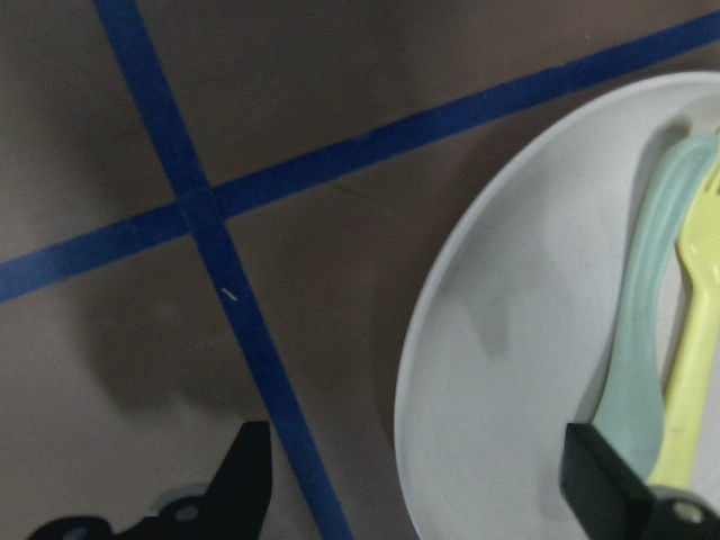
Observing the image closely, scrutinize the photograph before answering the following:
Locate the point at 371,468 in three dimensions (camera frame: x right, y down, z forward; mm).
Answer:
(3, 74, 194)

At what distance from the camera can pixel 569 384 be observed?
0.677 feet

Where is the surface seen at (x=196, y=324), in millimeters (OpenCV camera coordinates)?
(-53, 18, 165)

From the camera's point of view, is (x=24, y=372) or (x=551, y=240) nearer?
(x=24, y=372)

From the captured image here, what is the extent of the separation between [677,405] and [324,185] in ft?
0.574

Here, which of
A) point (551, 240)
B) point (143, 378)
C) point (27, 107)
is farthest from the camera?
point (551, 240)

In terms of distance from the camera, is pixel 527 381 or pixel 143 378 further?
pixel 527 381

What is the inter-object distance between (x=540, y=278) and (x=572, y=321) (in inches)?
0.90

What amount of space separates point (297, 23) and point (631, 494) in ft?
0.492

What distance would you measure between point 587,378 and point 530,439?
1.32 inches

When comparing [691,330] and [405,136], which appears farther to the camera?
[691,330]

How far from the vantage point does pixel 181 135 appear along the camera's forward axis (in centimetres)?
15.2

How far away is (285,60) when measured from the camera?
0.155 metres

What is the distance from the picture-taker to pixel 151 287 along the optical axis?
0.159 meters

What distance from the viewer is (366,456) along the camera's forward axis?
0.629 ft

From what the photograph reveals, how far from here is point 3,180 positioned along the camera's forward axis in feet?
0.465

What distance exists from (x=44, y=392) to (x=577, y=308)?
0.185 m

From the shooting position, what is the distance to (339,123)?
16.3 centimetres

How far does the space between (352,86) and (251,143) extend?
36mm

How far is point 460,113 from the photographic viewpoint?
174mm

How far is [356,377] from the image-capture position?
18.4 cm

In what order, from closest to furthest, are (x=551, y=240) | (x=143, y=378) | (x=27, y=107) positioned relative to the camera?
1. (x=27, y=107)
2. (x=143, y=378)
3. (x=551, y=240)

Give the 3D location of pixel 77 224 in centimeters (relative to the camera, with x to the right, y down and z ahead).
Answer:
(-8.3, -1.3, 14.9)
